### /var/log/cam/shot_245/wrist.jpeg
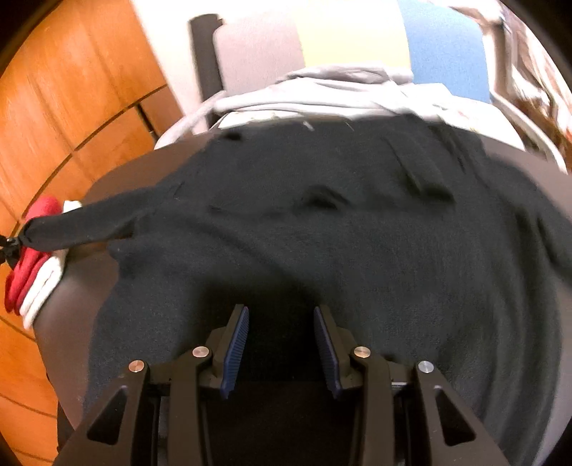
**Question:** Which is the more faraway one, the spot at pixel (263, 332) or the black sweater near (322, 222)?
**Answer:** Of the pair the spot at pixel (263, 332) and the black sweater near (322, 222), the one farther out is the black sweater near (322, 222).

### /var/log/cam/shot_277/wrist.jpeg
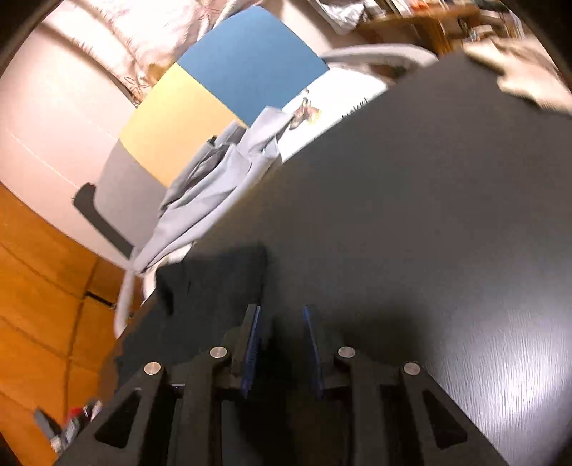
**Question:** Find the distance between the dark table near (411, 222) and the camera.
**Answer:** The estimated depth of the dark table near (411, 222) from the camera is 5.4 in.

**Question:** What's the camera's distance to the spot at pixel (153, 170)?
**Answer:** The spot at pixel (153, 170) has a depth from the camera of 28.1 in.

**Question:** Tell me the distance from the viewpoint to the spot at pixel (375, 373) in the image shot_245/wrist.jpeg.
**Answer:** The distance between the lens and the spot at pixel (375, 373) in the image shot_245/wrist.jpeg is 2.4 in.

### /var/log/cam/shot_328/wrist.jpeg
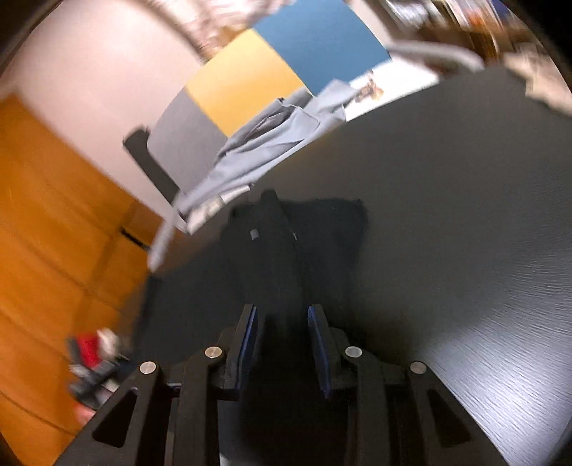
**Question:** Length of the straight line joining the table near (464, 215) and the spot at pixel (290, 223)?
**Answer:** The table near (464, 215) and the spot at pixel (290, 223) sit about 6.4 in from each other.

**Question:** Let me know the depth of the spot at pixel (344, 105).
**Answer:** The spot at pixel (344, 105) is at a depth of 20.2 in.

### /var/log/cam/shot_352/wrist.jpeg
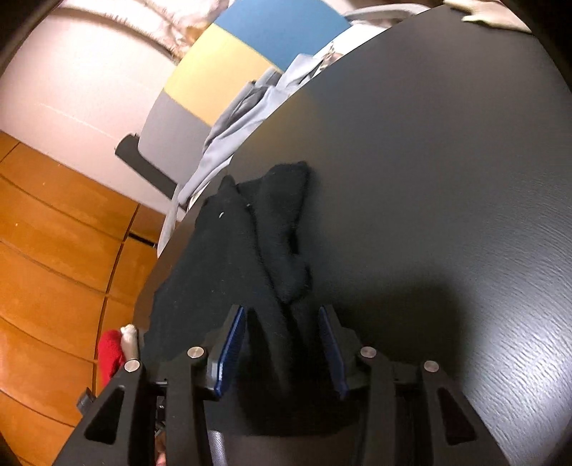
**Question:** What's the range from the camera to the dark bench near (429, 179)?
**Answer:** The depth of the dark bench near (429, 179) is 4.0 in.

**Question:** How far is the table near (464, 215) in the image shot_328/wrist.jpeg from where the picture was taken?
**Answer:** The distance between the lens and the table near (464, 215) in the image shot_328/wrist.jpeg is 4.5 in.

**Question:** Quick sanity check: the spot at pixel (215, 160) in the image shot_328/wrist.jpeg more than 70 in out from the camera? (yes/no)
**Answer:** no

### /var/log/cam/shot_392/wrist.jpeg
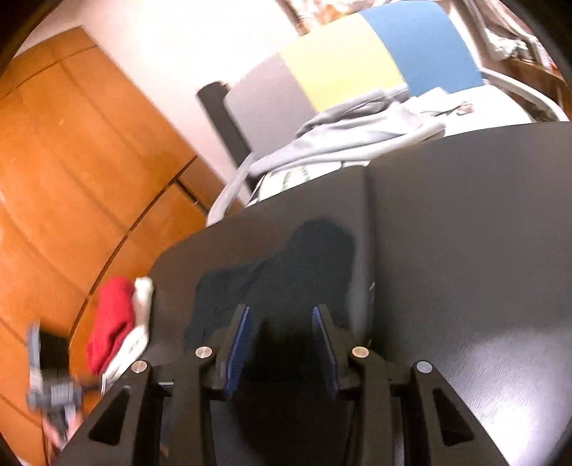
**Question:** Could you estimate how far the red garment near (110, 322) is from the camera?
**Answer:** The range from the camera to the red garment near (110, 322) is 14.5 in.

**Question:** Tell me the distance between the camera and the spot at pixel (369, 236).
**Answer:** The spot at pixel (369, 236) lies at roughly 9.9 in from the camera.

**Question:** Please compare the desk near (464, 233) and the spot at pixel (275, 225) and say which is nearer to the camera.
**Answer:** Between the spot at pixel (275, 225) and the desk near (464, 233), the nearer to the camera turns out to be the desk near (464, 233).

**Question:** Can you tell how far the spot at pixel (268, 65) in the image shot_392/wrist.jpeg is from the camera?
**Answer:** The depth of the spot at pixel (268, 65) in the image shot_392/wrist.jpeg is 27.2 in.

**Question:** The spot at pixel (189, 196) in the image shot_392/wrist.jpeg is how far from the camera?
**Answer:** The depth of the spot at pixel (189, 196) in the image shot_392/wrist.jpeg is 48.7 in.

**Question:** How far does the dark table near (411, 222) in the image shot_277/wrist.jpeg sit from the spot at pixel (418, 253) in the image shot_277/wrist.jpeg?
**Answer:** Going straight from the spot at pixel (418, 253) in the image shot_277/wrist.jpeg to the dark table near (411, 222) in the image shot_277/wrist.jpeg covers 1.0 in.

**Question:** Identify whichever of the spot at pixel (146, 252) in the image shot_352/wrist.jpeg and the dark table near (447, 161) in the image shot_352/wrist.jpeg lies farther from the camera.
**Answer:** Between the spot at pixel (146, 252) in the image shot_352/wrist.jpeg and the dark table near (447, 161) in the image shot_352/wrist.jpeg, the one lying at greater depth is the spot at pixel (146, 252) in the image shot_352/wrist.jpeg.

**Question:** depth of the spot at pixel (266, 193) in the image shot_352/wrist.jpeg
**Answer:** The z-distance from the camera to the spot at pixel (266, 193) in the image shot_352/wrist.jpeg is 7.4 in.

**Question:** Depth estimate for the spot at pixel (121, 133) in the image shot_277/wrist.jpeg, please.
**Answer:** From the lens, the spot at pixel (121, 133) in the image shot_277/wrist.jpeg is about 24.2 in away.

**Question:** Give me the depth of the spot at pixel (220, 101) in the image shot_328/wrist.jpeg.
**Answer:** The spot at pixel (220, 101) in the image shot_328/wrist.jpeg is at a depth of 28.1 in.

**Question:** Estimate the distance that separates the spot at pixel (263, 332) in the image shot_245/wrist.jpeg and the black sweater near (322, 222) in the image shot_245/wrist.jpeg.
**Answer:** Taking depth into account, the spot at pixel (263, 332) in the image shot_245/wrist.jpeg and the black sweater near (322, 222) in the image shot_245/wrist.jpeg are 3.2 in apart.

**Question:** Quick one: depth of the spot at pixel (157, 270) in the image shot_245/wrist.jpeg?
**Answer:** Judging by eye, the spot at pixel (157, 270) in the image shot_245/wrist.jpeg is 6.0 in from the camera.

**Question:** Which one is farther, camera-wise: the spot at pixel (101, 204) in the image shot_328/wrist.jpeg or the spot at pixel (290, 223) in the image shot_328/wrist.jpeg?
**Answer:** Seen from the camera, of the spot at pixel (101, 204) in the image shot_328/wrist.jpeg and the spot at pixel (290, 223) in the image shot_328/wrist.jpeg the further one is the spot at pixel (101, 204) in the image shot_328/wrist.jpeg.

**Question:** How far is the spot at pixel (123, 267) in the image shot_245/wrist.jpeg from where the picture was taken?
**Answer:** The estimated depth of the spot at pixel (123, 267) in the image shot_245/wrist.jpeg from the camera is 6.4 in.

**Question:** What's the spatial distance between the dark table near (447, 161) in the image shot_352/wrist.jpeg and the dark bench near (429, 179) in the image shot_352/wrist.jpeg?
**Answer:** The estimated distance from the dark bench near (429, 179) in the image shot_352/wrist.jpeg to the dark table near (447, 161) in the image shot_352/wrist.jpeg is 0.7 in.

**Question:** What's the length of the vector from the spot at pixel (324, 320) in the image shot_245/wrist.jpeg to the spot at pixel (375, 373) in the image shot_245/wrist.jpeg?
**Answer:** The spot at pixel (324, 320) in the image shot_245/wrist.jpeg and the spot at pixel (375, 373) in the image shot_245/wrist.jpeg sit about 1.5 in from each other.

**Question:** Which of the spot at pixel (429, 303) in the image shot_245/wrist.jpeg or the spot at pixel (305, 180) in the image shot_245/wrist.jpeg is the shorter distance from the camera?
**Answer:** Between the spot at pixel (429, 303) in the image shot_245/wrist.jpeg and the spot at pixel (305, 180) in the image shot_245/wrist.jpeg, the one more in the foreground is the spot at pixel (429, 303) in the image shot_245/wrist.jpeg.

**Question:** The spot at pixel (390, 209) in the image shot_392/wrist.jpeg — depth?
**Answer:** The spot at pixel (390, 209) in the image shot_392/wrist.jpeg has a depth from the camera of 10.2 in.

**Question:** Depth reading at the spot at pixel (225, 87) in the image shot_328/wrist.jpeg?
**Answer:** Relative to the camera, the spot at pixel (225, 87) in the image shot_328/wrist.jpeg sits at a depth of 26.7 in.

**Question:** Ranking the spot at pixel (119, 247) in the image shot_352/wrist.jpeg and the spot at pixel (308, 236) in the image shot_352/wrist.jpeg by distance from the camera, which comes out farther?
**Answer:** Of the spot at pixel (119, 247) in the image shot_352/wrist.jpeg and the spot at pixel (308, 236) in the image shot_352/wrist.jpeg, the one sitting further away is the spot at pixel (119, 247) in the image shot_352/wrist.jpeg.

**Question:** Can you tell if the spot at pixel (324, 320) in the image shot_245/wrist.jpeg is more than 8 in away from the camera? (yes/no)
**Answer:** no

